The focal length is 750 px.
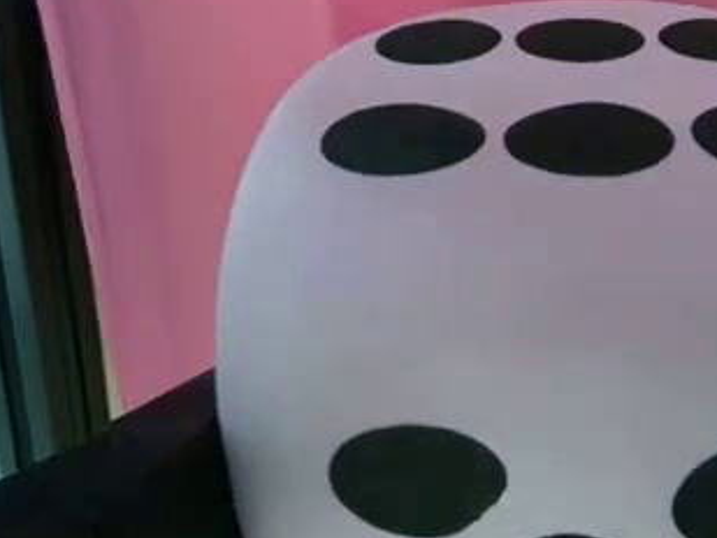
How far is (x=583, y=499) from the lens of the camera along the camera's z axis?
0.215ft

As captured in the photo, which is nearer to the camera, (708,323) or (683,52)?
(708,323)

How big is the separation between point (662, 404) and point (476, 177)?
0.087 feet

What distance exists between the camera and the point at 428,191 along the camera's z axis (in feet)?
0.231

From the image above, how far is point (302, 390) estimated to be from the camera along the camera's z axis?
7.2 cm

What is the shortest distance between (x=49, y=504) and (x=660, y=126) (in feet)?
0.210

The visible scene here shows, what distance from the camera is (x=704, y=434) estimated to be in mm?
61

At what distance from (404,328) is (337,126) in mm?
24

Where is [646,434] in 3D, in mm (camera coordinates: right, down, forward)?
(25, 14, 62)

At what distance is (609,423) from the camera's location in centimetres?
6.2

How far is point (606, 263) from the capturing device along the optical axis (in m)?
0.063

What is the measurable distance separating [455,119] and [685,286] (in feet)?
0.095

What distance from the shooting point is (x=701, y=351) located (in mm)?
60

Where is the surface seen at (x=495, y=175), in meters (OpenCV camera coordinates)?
(0.013, -0.009, 0.070)

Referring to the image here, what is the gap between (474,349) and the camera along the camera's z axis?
6.5cm

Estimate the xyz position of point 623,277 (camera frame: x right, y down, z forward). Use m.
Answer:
(0.023, 0.001, 0.062)

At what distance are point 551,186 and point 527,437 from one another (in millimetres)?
23

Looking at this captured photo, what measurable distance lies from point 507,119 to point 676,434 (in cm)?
3.5

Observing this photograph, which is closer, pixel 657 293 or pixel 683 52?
pixel 657 293

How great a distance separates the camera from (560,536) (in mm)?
67
